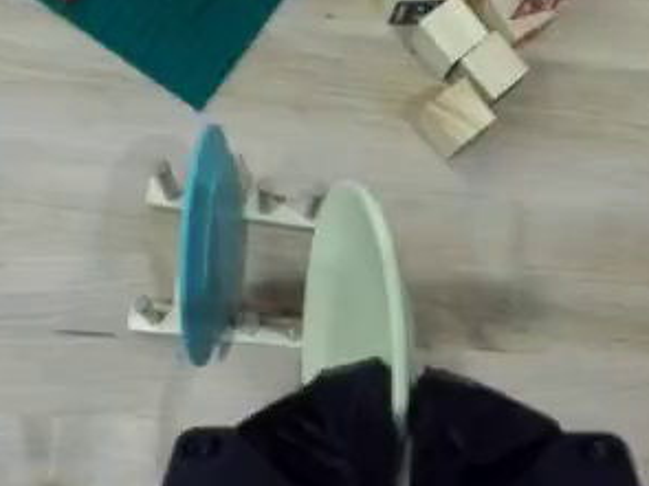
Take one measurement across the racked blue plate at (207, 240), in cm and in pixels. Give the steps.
Real size ≈ 10.8 cm
Edge pixels: (202, 364), (220, 127)
Size in the image = √((220 − 202)² + (364 − 127)²) = 238 px
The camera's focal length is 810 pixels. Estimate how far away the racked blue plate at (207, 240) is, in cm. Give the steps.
Distance = focal length × real size ÷ size in the image = 810 × 10.8 ÷ 238 = 36.8 cm
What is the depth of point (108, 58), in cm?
44.8
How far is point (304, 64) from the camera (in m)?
0.468
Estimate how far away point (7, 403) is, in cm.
42.6
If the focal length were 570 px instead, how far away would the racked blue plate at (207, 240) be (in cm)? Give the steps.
Distance = focal length × real size ÷ size in the image = 570 × 10.8 ÷ 238 = 25.9 cm
